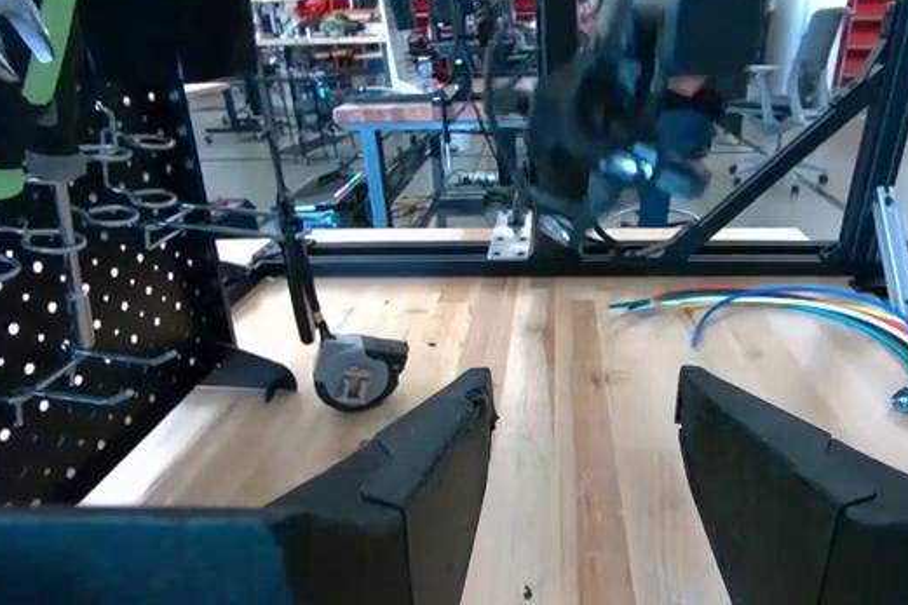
How far past the fingertips, in the pointing direction, is the small tape measure seen at [358, 377]?
A. 0.16 m
B. 0.29 m
B
Compute the lateral displacement of the small tape measure seen at [358, 377] from the center of the fingertips.
A. 0.15 m left
B. 0.15 m right
A
